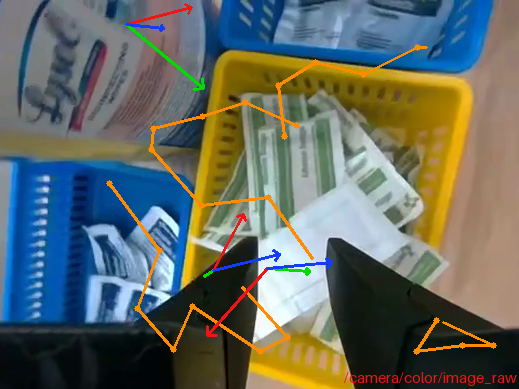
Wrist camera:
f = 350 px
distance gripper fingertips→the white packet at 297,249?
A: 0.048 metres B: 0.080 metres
A
